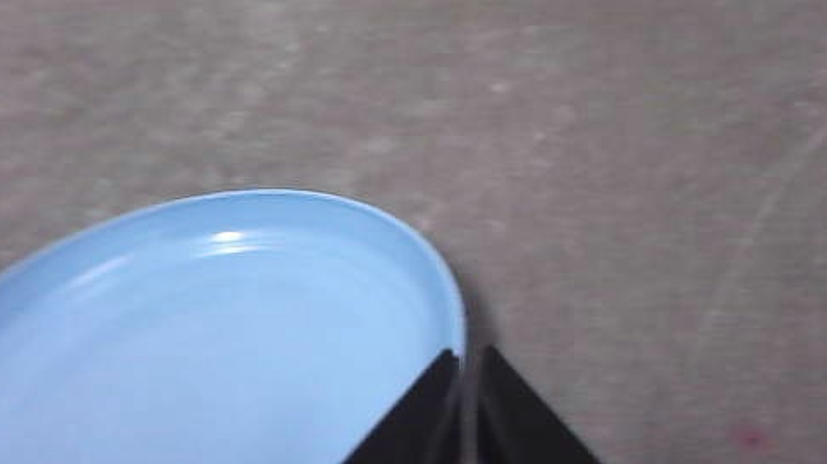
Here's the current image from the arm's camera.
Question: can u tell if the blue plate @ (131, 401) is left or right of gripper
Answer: Left

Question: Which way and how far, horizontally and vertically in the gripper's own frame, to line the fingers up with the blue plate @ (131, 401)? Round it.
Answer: 0.12 m to the left / 0.10 m down

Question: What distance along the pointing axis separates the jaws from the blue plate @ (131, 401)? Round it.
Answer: 0.13 m

